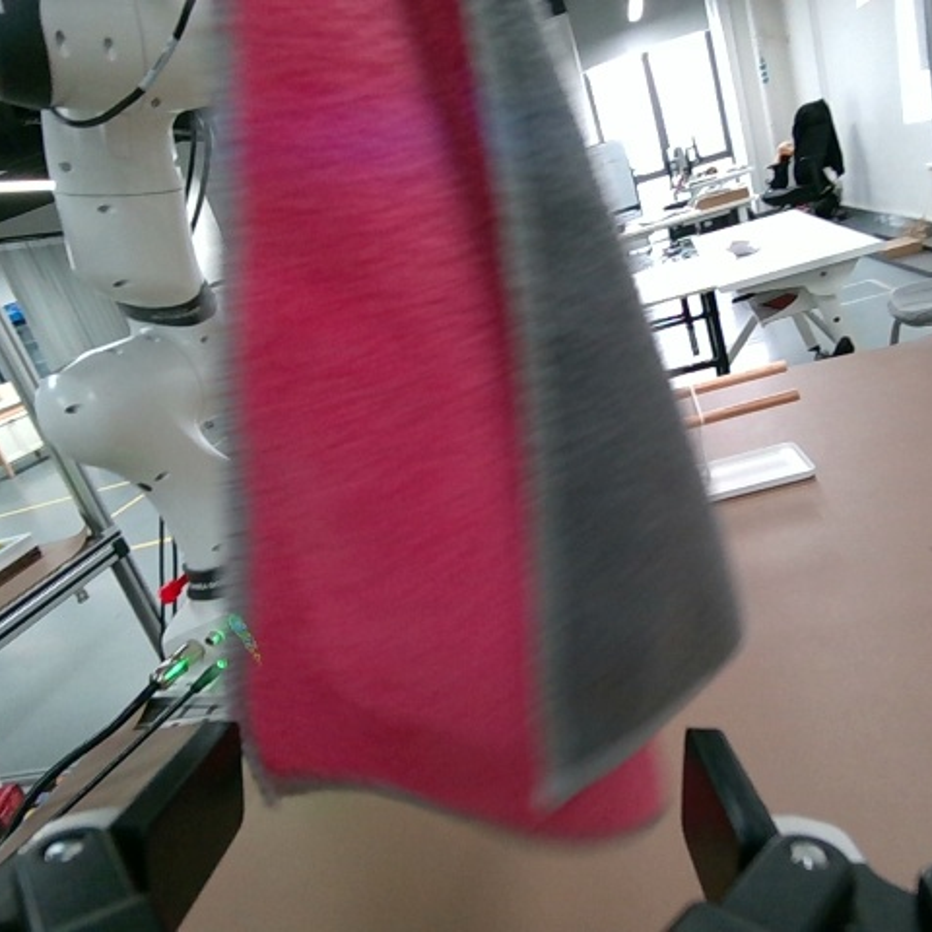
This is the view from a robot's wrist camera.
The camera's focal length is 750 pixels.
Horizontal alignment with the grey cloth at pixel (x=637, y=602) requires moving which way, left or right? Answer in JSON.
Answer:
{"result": "right"}
